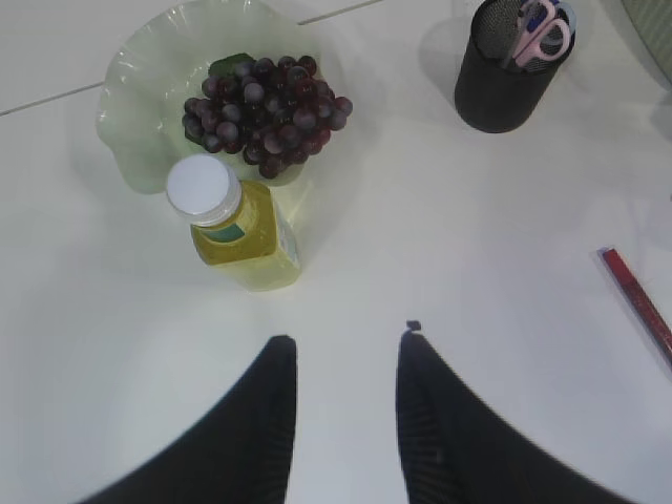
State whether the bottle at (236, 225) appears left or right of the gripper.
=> left
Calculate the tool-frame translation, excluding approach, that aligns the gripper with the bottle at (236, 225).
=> 69 mm to the left, then 37 mm down
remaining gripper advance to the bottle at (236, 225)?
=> ~212 mm
